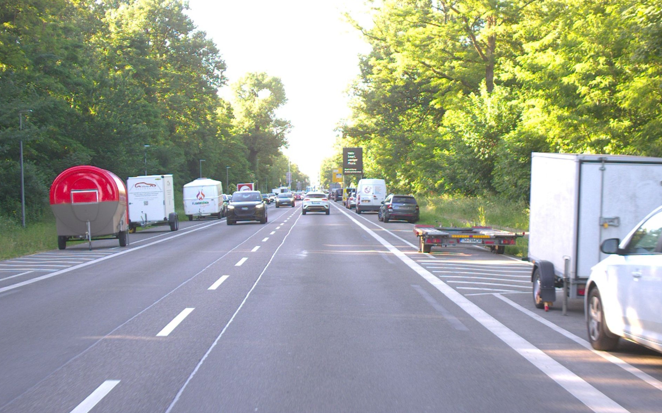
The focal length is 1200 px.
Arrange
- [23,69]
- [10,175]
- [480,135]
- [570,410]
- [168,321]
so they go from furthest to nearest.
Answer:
[480,135]
[10,175]
[23,69]
[168,321]
[570,410]

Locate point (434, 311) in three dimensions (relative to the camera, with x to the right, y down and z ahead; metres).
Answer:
(1.33, 1.34, 15.40)

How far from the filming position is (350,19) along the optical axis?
233 ft

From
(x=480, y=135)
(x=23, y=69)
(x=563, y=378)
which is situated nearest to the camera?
(x=563, y=378)

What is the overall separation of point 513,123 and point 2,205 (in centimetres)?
2766

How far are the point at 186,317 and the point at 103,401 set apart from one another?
5.78 meters

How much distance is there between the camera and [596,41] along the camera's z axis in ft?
129

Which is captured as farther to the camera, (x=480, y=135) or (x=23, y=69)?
(x=480, y=135)

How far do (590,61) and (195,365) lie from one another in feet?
104

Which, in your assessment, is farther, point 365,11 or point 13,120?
point 365,11

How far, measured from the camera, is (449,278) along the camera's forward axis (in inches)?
838

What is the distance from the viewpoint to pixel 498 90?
74.4 m

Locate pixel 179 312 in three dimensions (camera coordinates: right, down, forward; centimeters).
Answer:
(-190, 133, 1507)

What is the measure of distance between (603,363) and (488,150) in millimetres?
55447

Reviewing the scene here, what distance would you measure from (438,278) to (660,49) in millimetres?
12213

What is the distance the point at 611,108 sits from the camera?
41556mm

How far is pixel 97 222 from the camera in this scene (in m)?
35.3

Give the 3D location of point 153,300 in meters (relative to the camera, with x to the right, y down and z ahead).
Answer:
(-2.51, 1.32, 16.92)

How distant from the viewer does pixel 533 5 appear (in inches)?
2866

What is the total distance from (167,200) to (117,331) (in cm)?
3676

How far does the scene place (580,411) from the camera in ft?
27.8

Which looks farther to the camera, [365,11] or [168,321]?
[365,11]

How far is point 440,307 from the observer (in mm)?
15914
